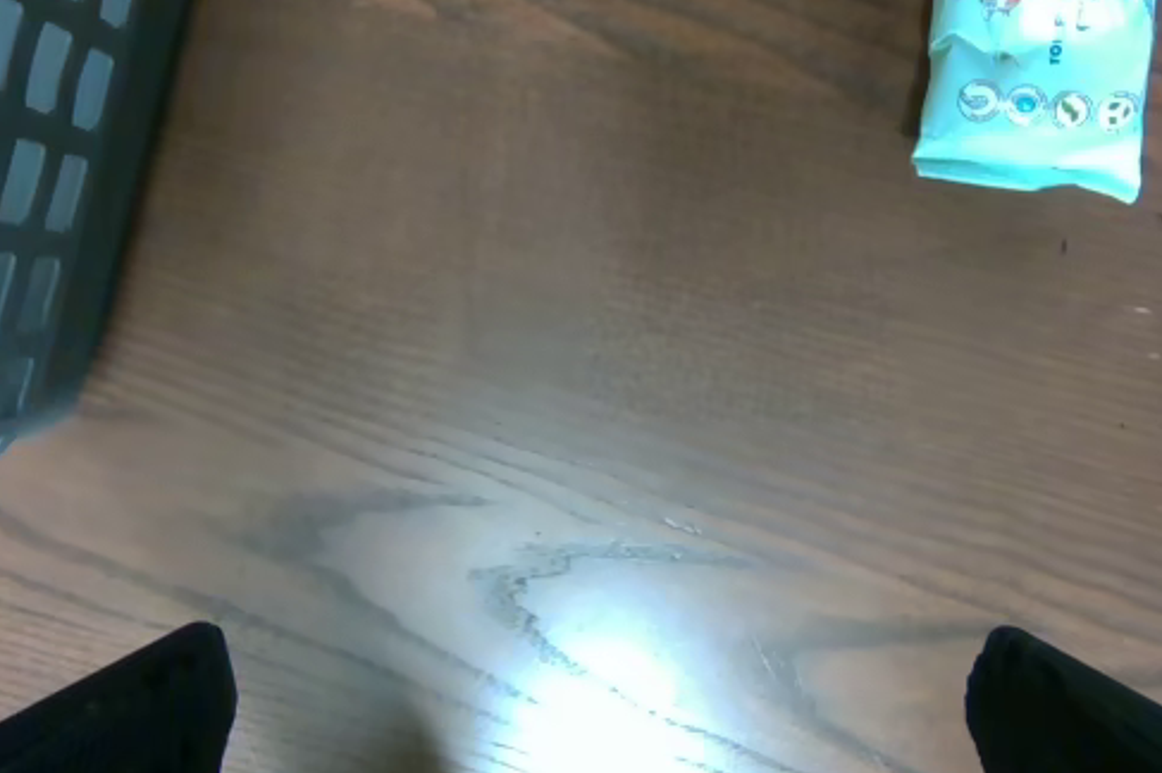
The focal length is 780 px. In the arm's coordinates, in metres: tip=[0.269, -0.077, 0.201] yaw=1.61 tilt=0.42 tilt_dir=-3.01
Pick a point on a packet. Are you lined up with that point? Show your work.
Packet: pixel (1043, 34)
Going straight down, the gripper lands at: (611, 460)
Offset right in the image ~ 0.143 m
Offset up in the image ~ 0.151 m
Image right, in the arm's axes = (cos(yaw), sin(yaw)) = (cos(1.61), sin(1.61)) = (-0.039, 0.999)
Image up, in the arm's axes = (-sin(yaw), cos(yaw)) = (-0.999, -0.039)
Move = offset right * image right + offset up * image up = 0.143 * (-0.039, 0.999) + 0.151 * (-0.999, -0.039) = (-0.156, 0.137) m
Goal = tip + move = (0.269, -0.077) + (-0.156, 0.137) = (0.113, 0.060) m
Distance to move = sqrt((-0.156)**2 + 0.137**2) = 0.208 m
Lined up (within 0.02 m)? 0.208 >= 0.02, so no
